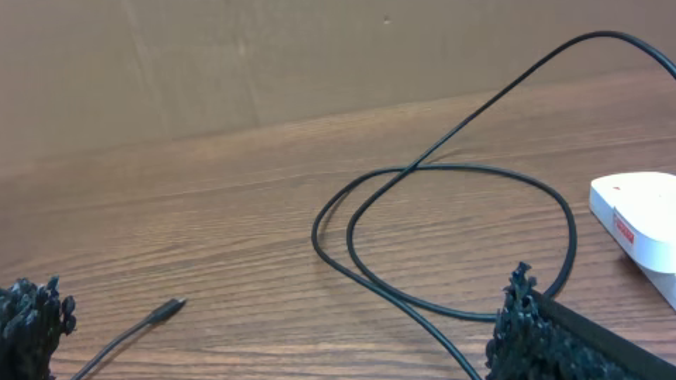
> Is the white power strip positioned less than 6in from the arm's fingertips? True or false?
False
